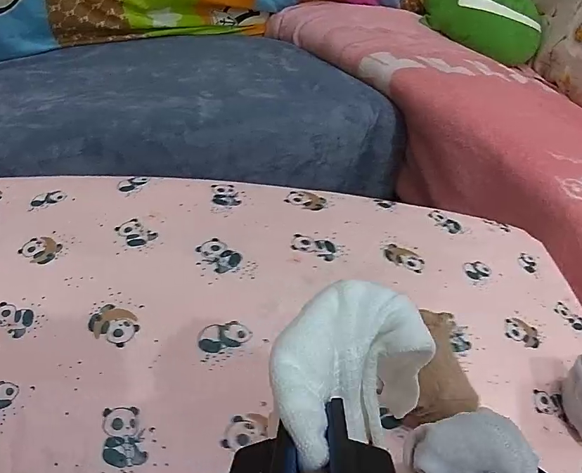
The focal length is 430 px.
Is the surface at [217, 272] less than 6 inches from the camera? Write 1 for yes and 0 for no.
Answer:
0
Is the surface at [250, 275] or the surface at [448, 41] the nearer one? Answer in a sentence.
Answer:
Of the surface at [250, 275] and the surface at [448, 41], the lower depth value goes to the surface at [250, 275].
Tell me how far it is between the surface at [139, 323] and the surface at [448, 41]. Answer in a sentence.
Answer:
The real-world distance between the surface at [139, 323] and the surface at [448, 41] is approximately 38.5 inches.
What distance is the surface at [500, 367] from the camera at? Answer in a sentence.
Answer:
Relative to the camera, the surface at [500, 367] sits at a depth of 10.5 inches.
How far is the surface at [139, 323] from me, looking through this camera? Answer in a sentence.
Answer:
Seen from the camera, the surface at [139, 323] lies at a depth of 9.8 inches.
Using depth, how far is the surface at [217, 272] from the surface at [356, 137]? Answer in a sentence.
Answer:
The surface at [217, 272] and the surface at [356, 137] sit about 16.5 inches from each other.
